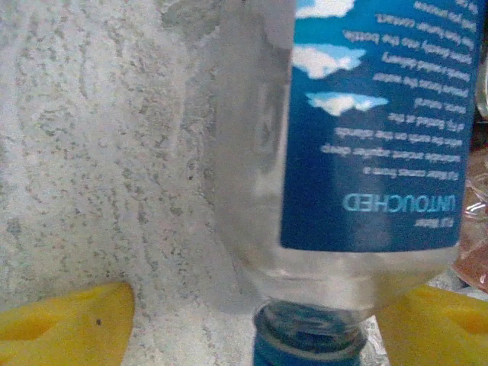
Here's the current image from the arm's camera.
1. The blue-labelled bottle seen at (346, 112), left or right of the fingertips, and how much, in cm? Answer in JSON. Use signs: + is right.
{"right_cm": 1.7}
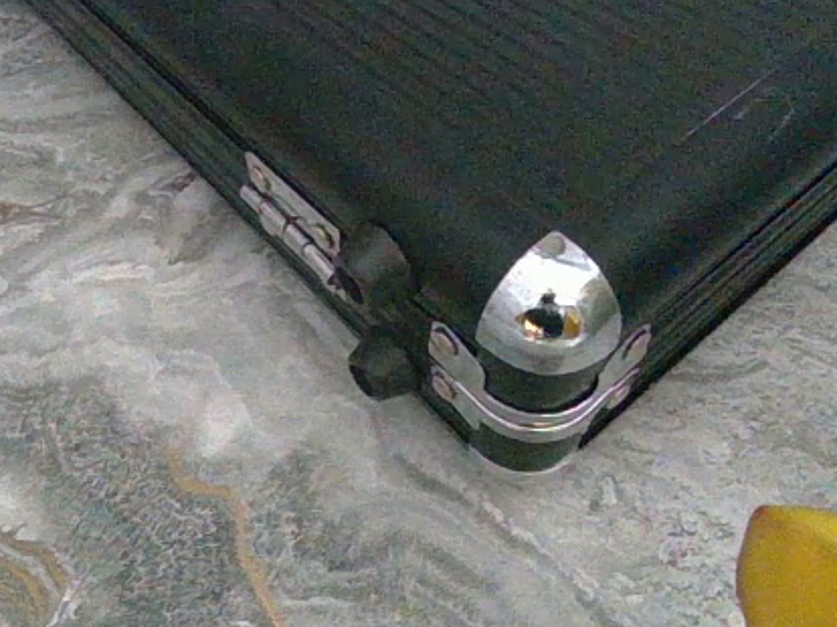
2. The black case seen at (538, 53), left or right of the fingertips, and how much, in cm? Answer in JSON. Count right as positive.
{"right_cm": 3.8}
